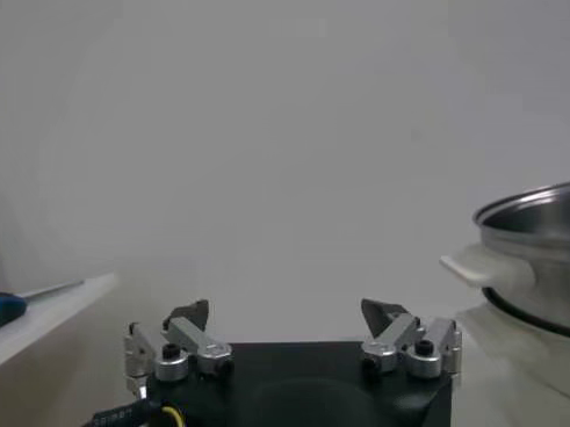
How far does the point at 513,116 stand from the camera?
0.61m

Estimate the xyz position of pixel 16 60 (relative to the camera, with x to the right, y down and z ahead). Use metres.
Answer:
(-0.449, -0.256, 0.613)

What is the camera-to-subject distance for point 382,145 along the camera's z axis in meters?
0.62

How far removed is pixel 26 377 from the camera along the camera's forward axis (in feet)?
2.18

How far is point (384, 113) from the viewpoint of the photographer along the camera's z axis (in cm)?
61.1

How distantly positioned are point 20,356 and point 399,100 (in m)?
0.80

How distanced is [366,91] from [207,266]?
1.261ft

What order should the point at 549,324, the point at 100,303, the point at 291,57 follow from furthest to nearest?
the point at 100,303 > the point at 291,57 > the point at 549,324

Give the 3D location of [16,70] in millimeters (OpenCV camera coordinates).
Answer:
(-450, -240, 614)

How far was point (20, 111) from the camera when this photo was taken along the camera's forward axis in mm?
620

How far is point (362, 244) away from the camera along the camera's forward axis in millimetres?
634

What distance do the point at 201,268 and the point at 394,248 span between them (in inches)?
12.69

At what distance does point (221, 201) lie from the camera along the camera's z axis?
62.9cm

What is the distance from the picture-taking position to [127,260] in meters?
0.64

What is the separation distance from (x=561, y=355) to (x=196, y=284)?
50.4 centimetres

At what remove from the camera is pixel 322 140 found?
61.7 cm

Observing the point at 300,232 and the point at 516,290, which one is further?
the point at 300,232

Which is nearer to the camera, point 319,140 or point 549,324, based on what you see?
point 549,324

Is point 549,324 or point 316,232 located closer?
point 549,324

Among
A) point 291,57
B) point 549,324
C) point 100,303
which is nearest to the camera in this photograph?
point 549,324

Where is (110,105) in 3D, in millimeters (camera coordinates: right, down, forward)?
(-288, -179, 616)

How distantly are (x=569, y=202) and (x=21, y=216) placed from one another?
0.80 metres

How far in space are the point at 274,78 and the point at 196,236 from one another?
28.6 cm
